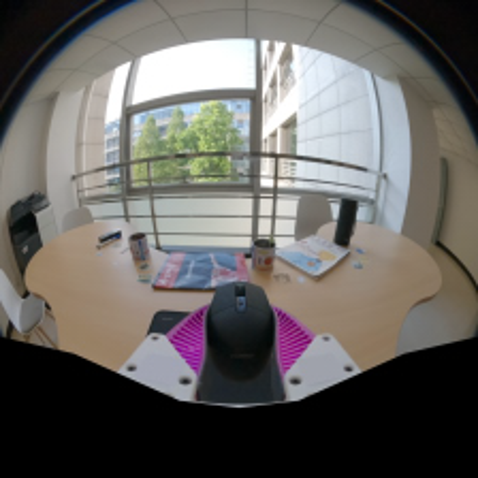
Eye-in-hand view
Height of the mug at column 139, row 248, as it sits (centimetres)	8
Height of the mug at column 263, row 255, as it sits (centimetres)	8
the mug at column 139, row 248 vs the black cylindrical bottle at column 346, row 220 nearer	mug
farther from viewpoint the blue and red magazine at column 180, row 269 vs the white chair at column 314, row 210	white chair
